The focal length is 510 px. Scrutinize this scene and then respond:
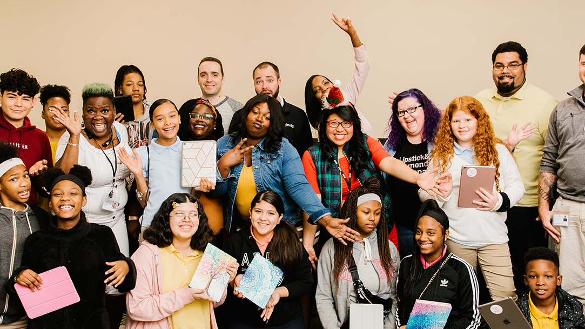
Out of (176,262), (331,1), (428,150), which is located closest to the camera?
(176,262)

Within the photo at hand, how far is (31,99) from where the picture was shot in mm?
3145

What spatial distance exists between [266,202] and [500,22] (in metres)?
3.42

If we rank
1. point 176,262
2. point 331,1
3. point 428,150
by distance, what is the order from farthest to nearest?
point 331,1 → point 428,150 → point 176,262

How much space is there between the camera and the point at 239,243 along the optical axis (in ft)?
10.0

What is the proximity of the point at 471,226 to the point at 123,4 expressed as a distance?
429cm

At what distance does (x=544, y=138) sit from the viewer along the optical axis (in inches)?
143

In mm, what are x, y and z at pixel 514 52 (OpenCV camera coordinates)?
(1547, -785, 3698)

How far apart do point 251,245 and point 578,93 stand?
2207mm

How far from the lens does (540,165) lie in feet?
11.4

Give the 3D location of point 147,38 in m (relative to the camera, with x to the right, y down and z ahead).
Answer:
(-1.58, -1.37, 5.50)

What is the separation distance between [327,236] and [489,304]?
110cm

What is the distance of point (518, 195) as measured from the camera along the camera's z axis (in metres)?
3.18

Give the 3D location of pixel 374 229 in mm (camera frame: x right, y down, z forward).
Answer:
(498, 400, 3165)

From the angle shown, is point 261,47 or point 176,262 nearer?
point 176,262

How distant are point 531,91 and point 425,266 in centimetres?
163

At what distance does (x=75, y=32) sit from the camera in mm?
5561

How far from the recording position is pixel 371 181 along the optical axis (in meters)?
3.21

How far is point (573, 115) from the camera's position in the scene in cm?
325

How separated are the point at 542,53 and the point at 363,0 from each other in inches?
70.3

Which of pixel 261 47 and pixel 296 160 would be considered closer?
pixel 296 160

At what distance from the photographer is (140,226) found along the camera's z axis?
3429 mm
